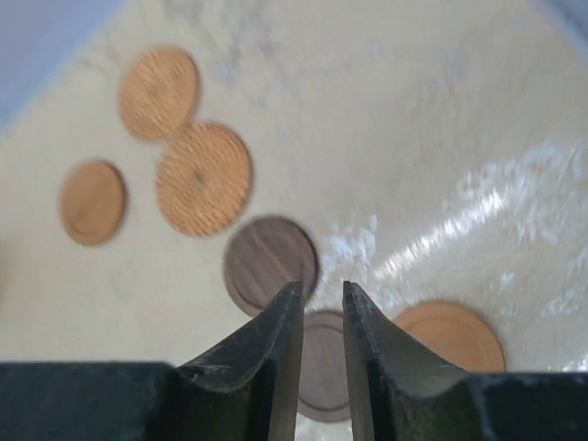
What depth does the camera see the surface at (x=161, y=326) at (cm)? Leave out the unit.
42.4
What's the as-the-crow-flies distance from the surface at (x=549, y=280) to the surface at (x=40, y=41) (cm)? Leave out the unit.
57.5
How far into the scene is the surface at (x=409, y=47), counting from the camera (cm)? Leave out the unit.
34.9
Work out which of the surface at (x=40, y=41) and the surface at (x=549, y=280) is closer to the camera.
surface at (x=549, y=280)
The surface at (x=10, y=265): more than 31 cm from the lens or not? Yes or no?
Yes
What is the distance between the camera and the surface at (x=145, y=217) (cm)? Leave out the unit.
44.5
